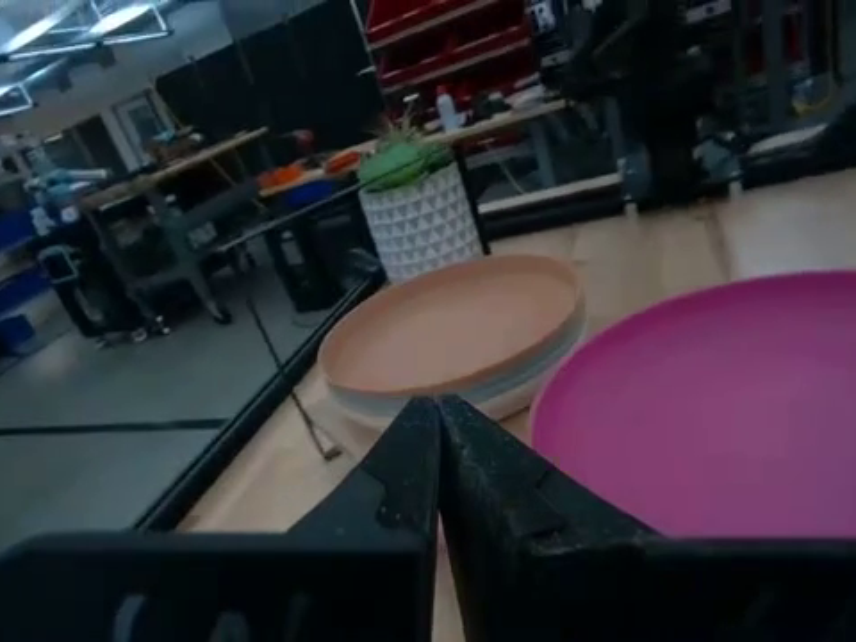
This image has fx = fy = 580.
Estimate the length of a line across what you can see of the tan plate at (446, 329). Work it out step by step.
Actual size ≈ 17.9 cm
Opposite edges: (323, 372), (578, 287)
Size in pixels = √((578 − 323)² + (372 − 287)²) = 269 px
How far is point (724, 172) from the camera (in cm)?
63.8
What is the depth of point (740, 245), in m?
0.53
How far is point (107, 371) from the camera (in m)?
3.53
